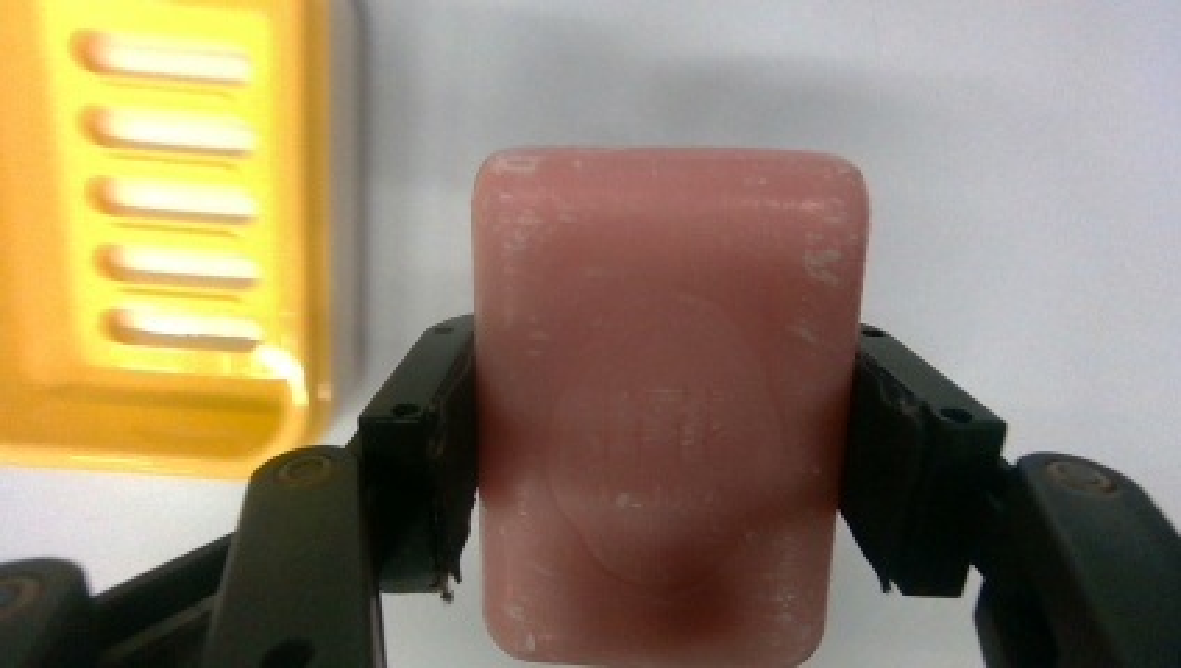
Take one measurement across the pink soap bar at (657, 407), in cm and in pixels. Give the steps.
Actual span ~ 4.5 cm
Edge pixels: (480, 407), (845, 407)
Span in pixels = 845 - 480 = 365 px
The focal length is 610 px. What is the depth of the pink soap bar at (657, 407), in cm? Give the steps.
Distance from the camera = focal length * actual span / span in pixels = 610 * 4.5 / 365 = 7.5 cm
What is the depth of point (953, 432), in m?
0.062
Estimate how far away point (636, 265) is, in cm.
6.8
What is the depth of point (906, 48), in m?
0.163
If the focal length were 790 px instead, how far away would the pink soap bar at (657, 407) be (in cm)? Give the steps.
Distance from the camera = focal length * actual span / span in pixels = 790 * 4.5 / 365 = 9.7 cm
